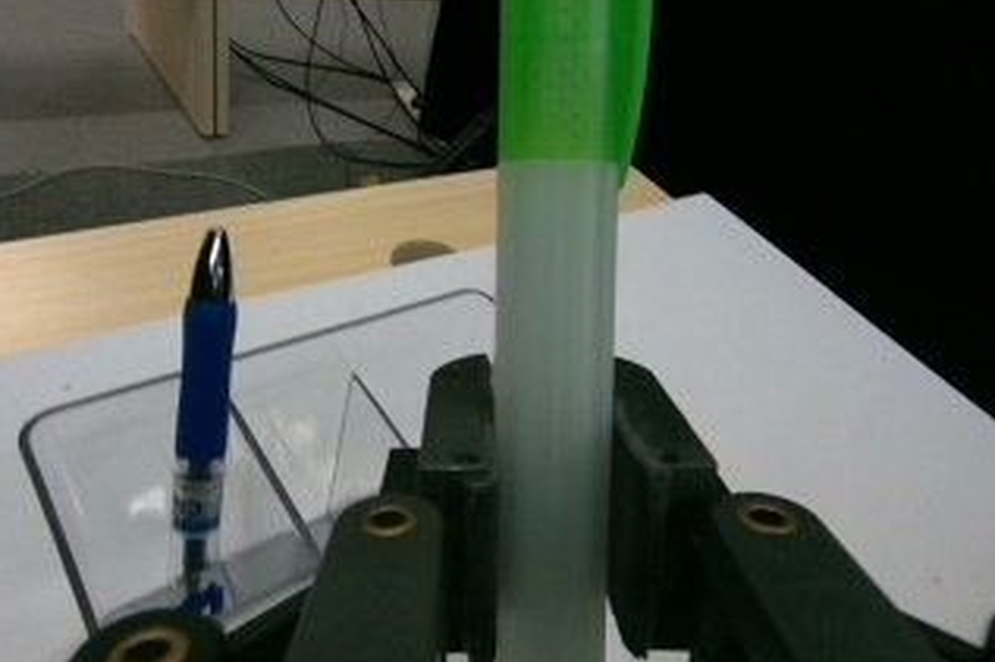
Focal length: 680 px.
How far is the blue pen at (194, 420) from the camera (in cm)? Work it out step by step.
True span ≈ 1.1 cm
Edges: (176, 420), (226, 422)
Span in the image = √((226 - 176)² + (422 - 420)²) = 50 px
Distance from the camera = focal length · true span / span in the image = 680 · 1.1 / 50 = 15.0 cm
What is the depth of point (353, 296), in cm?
34.7
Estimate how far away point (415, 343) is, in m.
0.210
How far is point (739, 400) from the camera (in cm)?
37.1
